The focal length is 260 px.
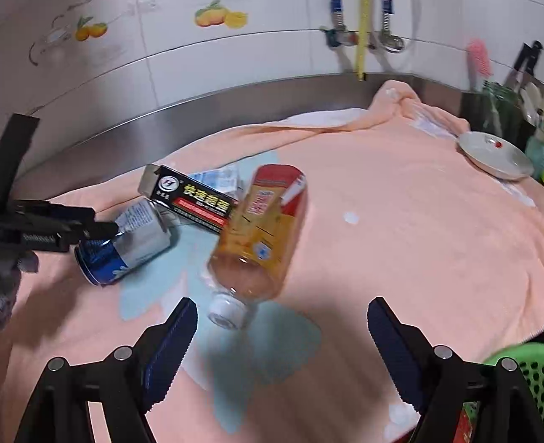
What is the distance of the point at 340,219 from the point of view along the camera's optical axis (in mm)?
306

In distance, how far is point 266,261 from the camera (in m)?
0.203

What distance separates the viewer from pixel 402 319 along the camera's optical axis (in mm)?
197

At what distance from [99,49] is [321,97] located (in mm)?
464

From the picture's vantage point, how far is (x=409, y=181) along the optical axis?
350 mm

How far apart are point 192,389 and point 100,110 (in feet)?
1.566

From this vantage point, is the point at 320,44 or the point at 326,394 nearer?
the point at 326,394

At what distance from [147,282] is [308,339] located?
0.187m

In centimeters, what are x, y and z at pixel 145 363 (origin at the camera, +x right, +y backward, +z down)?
(-4.1, -6.6, 4.4)

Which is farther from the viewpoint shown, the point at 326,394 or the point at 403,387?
the point at 326,394

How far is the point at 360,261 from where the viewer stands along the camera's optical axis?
0.254 meters

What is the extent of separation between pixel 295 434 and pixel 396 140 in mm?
507

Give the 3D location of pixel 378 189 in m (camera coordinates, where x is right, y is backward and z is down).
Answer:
(0.151, -0.342, -0.046)

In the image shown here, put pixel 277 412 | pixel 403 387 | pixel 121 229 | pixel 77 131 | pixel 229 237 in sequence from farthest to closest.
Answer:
pixel 77 131 > pixel 121 229 > pixel 229 237 > pixel 277 412 > pixel 403 387

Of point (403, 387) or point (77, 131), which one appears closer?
point (403, 387)

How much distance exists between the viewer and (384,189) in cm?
34.2

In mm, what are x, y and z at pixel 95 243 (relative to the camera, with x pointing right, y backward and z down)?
(-194, -234, 22)

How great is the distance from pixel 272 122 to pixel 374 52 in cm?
33.3

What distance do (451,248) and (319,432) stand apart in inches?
9.35

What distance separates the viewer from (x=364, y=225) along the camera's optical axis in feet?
0.958

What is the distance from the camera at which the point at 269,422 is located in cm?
14.9

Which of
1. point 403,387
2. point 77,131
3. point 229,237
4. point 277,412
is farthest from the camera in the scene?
point 77,131

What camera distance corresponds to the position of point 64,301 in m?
0.244
